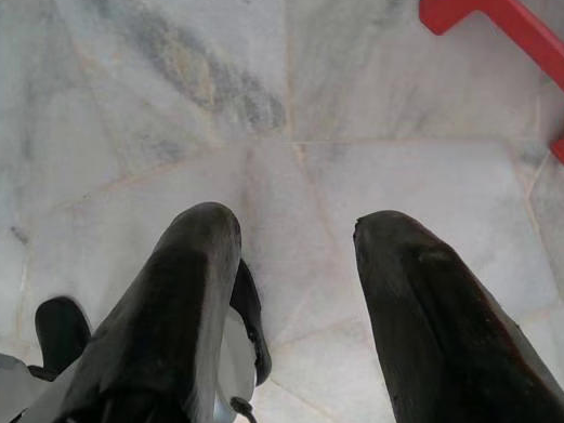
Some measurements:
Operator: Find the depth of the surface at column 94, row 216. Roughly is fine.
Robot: Approx. 26in.
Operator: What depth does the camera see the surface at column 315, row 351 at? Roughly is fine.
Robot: Approx. 26in.
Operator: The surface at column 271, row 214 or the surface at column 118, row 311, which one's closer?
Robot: The surface at column 118, row 311.
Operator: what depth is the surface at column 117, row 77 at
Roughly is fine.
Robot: Approx. 26in.
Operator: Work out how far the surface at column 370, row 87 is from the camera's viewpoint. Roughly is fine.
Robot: Approx. 26in.
